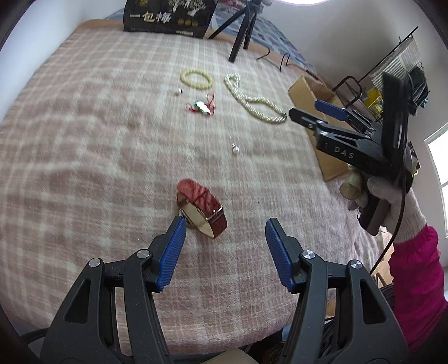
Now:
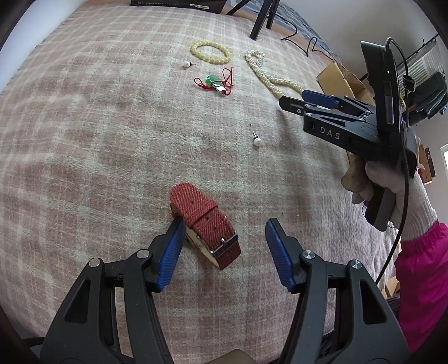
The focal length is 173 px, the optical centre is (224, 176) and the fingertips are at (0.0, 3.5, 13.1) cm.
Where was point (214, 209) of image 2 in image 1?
[206, 193]
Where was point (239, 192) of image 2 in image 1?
[224, 187]
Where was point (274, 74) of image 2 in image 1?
[249, 93]
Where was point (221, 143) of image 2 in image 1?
[209, 152]
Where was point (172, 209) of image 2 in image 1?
[178, 198]
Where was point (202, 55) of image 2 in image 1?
[190, 82]
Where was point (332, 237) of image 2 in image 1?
[305, 222]
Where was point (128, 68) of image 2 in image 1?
[132, 95]
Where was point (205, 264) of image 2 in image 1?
[203, 240]
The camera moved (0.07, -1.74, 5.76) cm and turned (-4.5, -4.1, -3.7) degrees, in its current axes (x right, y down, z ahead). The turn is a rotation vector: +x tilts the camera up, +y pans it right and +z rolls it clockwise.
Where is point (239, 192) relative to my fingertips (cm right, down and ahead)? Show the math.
Match in image 1: (224, 187)
Lens distortion: small
Without the rotation = (224, 187) rotated by (4.5, 4.1, 3.7) degrees = (236, 174)
Parallax in y = 174 - 192 = -18 px
Pixels from centre = 174 - 176 = -2 px
Depth = (focal length × move down - pixels from centre × move ahead) / parallax = (173 × (-1.74) - (-2) × 5.76) / (-18) = (-301.02 - (-11.52)) / (-18) = -289.5 / (-18) = 16.1 cm
Right of the camera = (x - centre x) × depth / focal length = (239 - 224) × 16.1 / 173 = 1.4 cm
Down from the camera = (y - centre y) × depth / focal length = (192 - 176) × 16.1 / 173 = 1.5 cm
Offset = (right, down, depth) - fingertips = (1.4, 1.5, 16.1) - (0.0, 3.5, 13.1) = (1.4, -2.0, 3.0) cm
Between the fingers? no
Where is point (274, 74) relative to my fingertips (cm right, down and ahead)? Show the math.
Match in image 1: (249, 93)
Lens distortion: too large to triangulate
Depth ≈ 23.8 cm
Right of the camera ≈ 8.1 cm
Down from the camera ≈ -16.7 cm
Offset = (right, down, depth) - fingertips = (8.1, -16.7, 23.8) - (0.0, 3.5, 13.1) = (8.1, -20.2, 10.7) cm
Between the fingers? no
